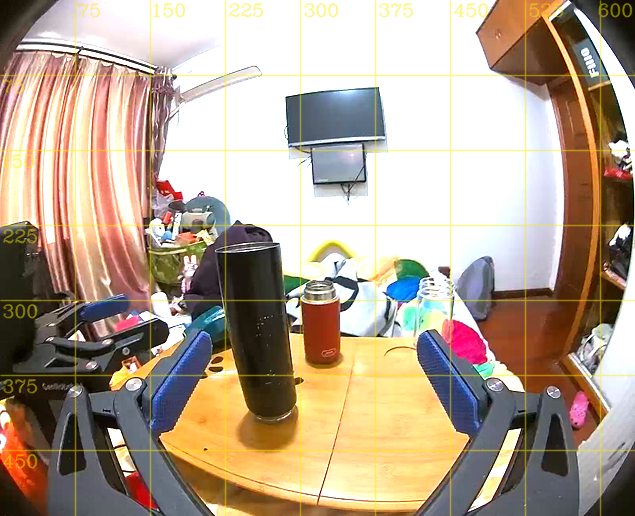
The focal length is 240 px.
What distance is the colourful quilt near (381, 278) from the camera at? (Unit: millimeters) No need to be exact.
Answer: Approx. 1006 millimeters.
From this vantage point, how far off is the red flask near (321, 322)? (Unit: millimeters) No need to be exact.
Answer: Approx. 363 millimeters.
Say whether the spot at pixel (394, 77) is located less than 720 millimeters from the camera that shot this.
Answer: No.
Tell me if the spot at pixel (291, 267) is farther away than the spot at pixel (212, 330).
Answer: Yes.
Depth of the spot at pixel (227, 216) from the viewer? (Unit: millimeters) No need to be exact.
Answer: Approx. 1969 millimeters.
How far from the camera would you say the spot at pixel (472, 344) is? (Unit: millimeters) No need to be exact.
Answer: Approx. 501 millimeters.
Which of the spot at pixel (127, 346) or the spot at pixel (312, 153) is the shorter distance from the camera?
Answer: The spot at pixel (127, 346).
